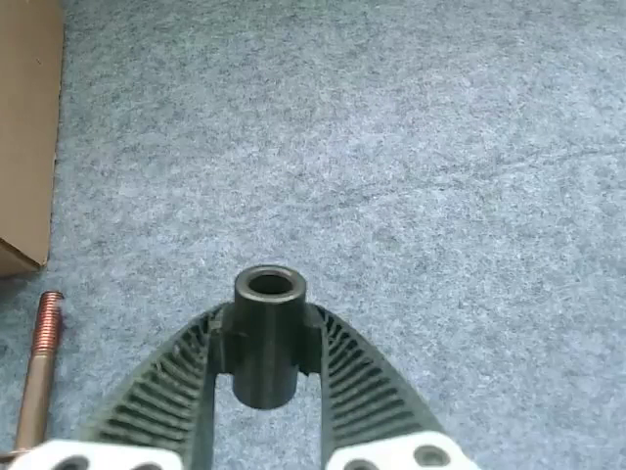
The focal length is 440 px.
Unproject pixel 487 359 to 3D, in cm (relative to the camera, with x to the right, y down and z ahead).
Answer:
(7.2, 5.3, 17.9)

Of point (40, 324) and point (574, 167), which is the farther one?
point (574, 167)

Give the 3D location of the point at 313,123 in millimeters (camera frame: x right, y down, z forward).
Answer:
(4, -56, 241)

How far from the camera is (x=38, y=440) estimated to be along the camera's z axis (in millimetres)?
168

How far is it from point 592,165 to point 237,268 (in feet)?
0.59

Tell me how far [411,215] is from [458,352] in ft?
0.21

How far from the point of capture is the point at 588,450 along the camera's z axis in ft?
0.53

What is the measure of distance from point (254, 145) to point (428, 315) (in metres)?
0.12

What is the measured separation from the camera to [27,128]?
216mm

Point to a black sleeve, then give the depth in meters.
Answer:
[266,334], 0.109 meters

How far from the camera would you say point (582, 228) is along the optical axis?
204 mm

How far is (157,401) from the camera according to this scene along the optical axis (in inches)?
3.39

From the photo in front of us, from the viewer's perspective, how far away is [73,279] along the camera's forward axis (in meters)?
0.21

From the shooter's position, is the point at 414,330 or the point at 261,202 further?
the point at 261,202

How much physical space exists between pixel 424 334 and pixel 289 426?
0.216 ft

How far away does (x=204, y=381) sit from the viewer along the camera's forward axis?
3.72 inches

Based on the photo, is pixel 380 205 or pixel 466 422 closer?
pixel 466 422

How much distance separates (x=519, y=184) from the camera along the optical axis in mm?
217
